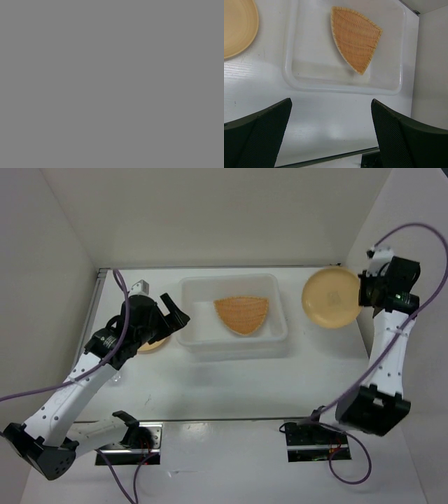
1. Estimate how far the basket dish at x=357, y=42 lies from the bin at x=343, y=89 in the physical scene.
22.7 cm or so.
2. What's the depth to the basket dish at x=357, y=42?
Its depth is about 47.6 cm.
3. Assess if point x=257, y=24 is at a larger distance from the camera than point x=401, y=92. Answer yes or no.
no
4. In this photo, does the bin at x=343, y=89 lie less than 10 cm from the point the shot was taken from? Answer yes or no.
no
